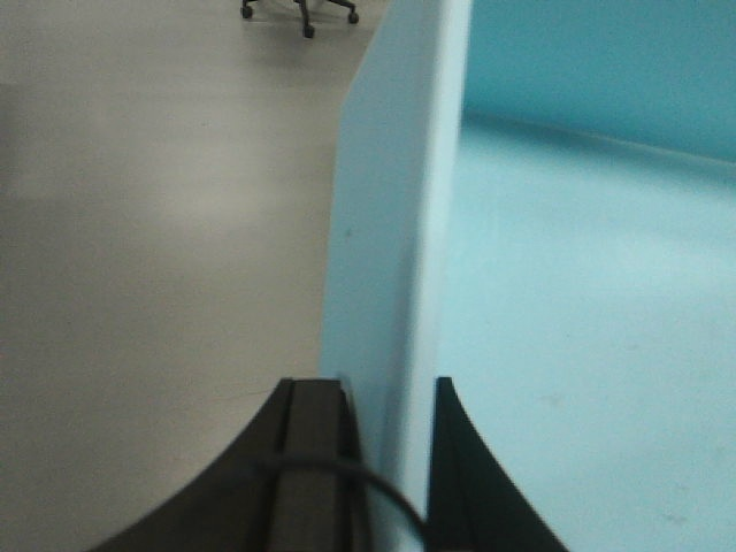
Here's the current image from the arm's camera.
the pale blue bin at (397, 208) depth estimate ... 12 centimeters
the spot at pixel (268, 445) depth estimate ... 9 centimeters
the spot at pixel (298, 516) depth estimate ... 8 centimeters
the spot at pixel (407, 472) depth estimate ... 8 centimeters
